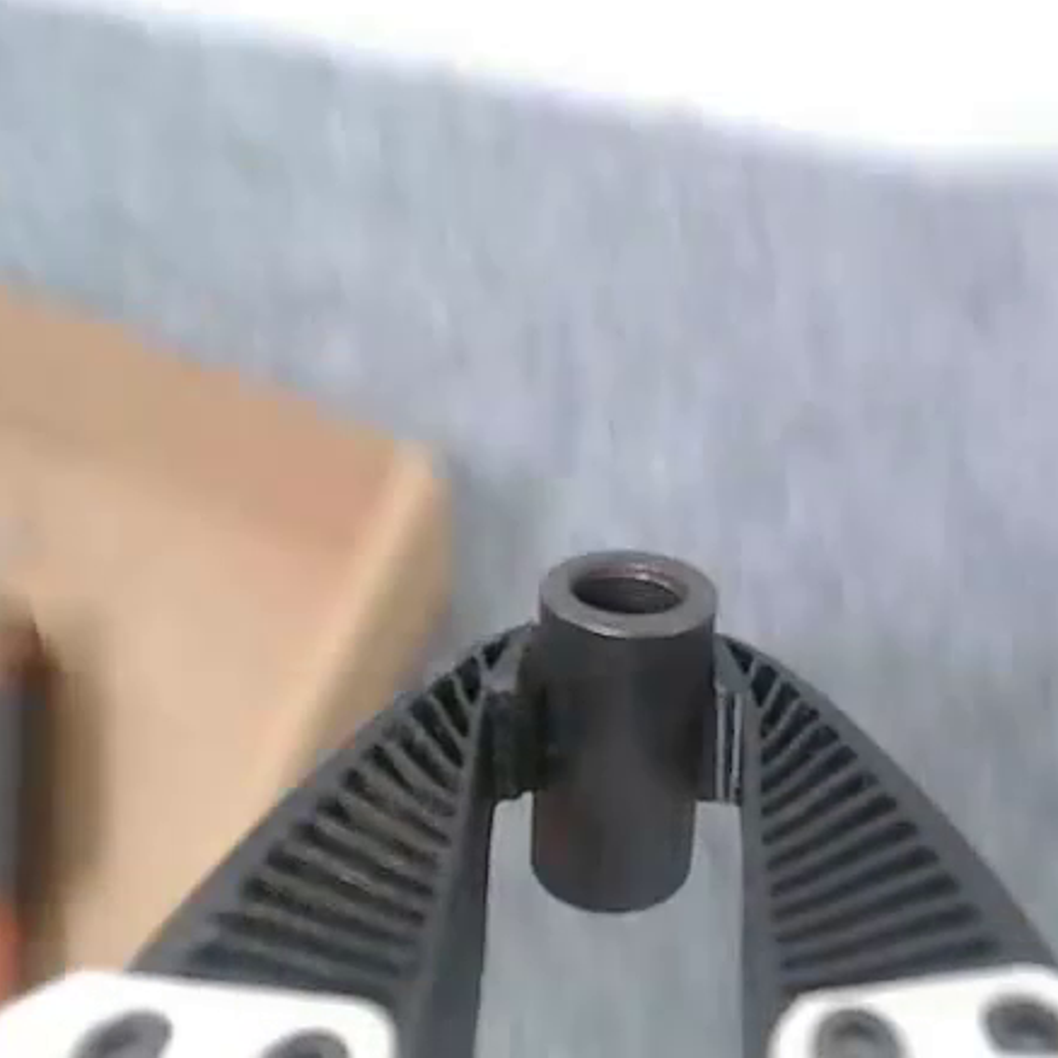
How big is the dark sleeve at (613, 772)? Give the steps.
True size: about 3.8 cm
Endpoints: (611, 912), (617, 552)
Size in pixels = sqrt((617 - 611)^2 + (912 - 552)^2) = 360 px
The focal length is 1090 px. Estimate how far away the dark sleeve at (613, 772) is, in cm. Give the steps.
Distance from the camera = focal length * true size / size in pixels = 1090 * 3.8 / 360 = 11.5 cm
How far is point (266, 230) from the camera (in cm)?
26.8
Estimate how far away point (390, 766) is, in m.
0.099
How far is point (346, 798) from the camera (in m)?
0.092
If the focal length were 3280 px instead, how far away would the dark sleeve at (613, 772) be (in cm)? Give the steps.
Distance from the camera = focal length * true size / size in pixels = 3280 * 3.8 / 360 = 34.6 cm
